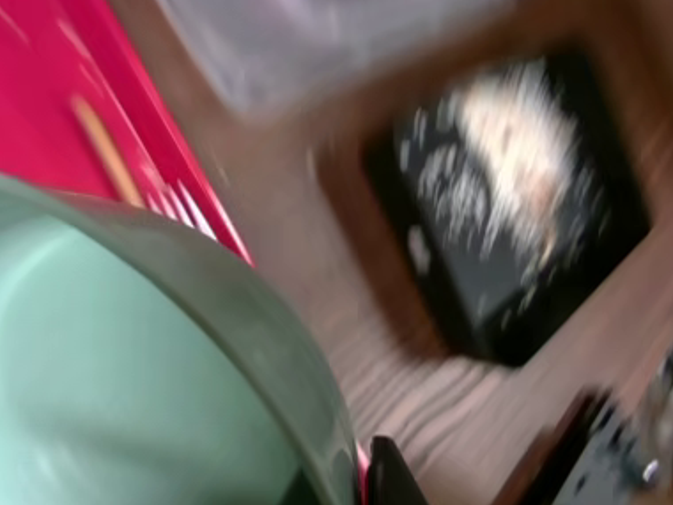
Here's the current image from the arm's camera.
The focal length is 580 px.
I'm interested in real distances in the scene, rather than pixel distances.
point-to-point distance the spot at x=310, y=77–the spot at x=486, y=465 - 28.2 centimeters
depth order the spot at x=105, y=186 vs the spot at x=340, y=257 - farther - the spot at x=340, y=257
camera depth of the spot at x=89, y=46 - 27.9 centimeters
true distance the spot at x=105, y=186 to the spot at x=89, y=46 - 6.8 centimeters
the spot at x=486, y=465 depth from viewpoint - 38.8 centimeters
